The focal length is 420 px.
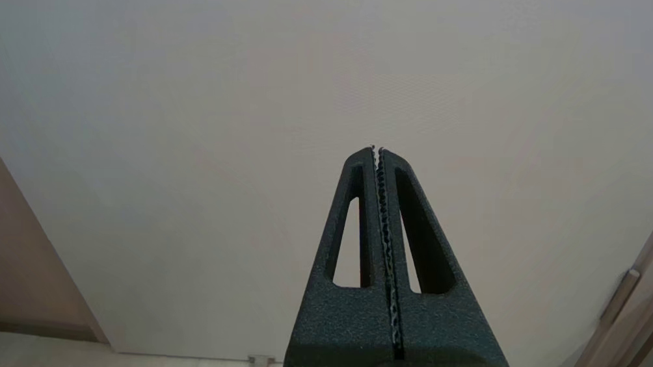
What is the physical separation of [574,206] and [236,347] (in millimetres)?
648

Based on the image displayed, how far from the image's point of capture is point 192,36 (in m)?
0.464

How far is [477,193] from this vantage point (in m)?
0.540

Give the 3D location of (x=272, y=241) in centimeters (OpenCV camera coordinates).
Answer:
(-8.2, 8.9, 63.9)

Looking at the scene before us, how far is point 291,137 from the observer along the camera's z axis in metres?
0.525

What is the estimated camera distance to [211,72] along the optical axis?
0.487 metres

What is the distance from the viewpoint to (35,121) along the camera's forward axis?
0.560m

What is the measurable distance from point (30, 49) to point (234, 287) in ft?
1.459

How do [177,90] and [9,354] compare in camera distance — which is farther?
[9,354]

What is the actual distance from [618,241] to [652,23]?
0.973 ft

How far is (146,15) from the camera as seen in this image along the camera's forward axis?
18.03 inches

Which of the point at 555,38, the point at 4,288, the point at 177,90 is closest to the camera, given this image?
the point at 555,38

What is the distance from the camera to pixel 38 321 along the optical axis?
0.953 meters

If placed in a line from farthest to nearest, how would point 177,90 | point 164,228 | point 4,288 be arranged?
1. point 4,288
2. point 164,228
3. point 177,90

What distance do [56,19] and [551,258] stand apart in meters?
0.701

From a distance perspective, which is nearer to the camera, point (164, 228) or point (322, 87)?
point (322, 87)

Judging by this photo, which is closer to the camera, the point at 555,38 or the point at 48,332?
the point at 555,38

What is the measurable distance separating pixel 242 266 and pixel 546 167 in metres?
0.469

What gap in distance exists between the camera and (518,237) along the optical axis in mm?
576

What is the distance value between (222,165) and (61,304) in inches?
24.01

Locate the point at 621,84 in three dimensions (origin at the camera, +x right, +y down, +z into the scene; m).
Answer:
(0.312, -0.105, 0.433)

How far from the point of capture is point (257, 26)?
449 mm

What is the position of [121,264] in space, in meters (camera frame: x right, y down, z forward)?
(-0.348, 0.137, 0.717)
